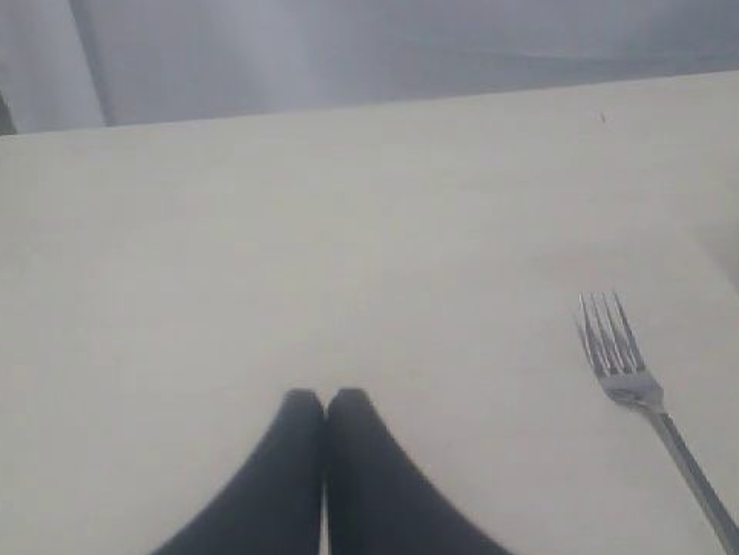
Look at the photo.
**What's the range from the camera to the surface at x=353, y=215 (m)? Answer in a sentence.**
In this image, the depth of the surface at x=353, y=215 is roughly 0.524 m.

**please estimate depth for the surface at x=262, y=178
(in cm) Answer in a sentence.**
From where the picture was taken, the surface at x=262, y=178 is about 57.8 cm away.

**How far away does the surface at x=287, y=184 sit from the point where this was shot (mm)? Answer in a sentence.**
The distance between the lens and the surface at x=287, y=184 is 566 mm.

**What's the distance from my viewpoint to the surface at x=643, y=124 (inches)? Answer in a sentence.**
The estimated depth of the surface at x=643, y=124 from the camera is 24.1 in.

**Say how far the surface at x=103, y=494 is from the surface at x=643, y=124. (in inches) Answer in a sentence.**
The distance separating the surface at x=103, y=494 and the surface at x=643, y=124 is roughly 19.1 in.

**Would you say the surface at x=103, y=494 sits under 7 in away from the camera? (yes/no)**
no

